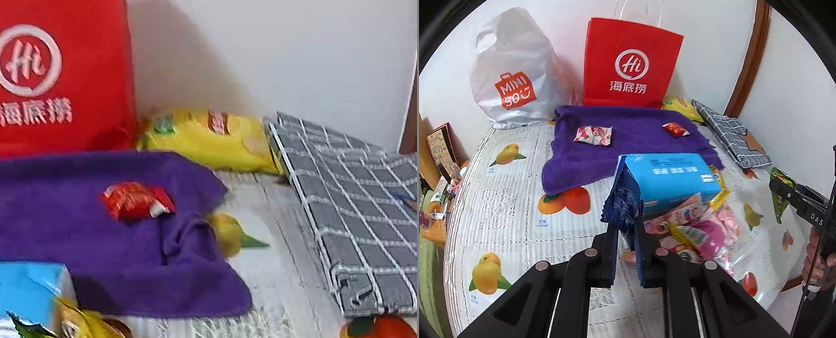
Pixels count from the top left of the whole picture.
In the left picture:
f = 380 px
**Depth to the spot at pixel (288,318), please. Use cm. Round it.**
I'd say 28 cm.

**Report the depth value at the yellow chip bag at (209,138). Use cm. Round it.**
Estimated at 48 cm.

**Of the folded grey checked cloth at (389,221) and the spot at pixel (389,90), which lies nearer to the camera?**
The closer one is the folded grey checked cloth at (389,221).

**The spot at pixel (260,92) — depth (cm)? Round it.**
It's roughly 57 cm from the lens.

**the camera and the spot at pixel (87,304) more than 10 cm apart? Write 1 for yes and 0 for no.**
1

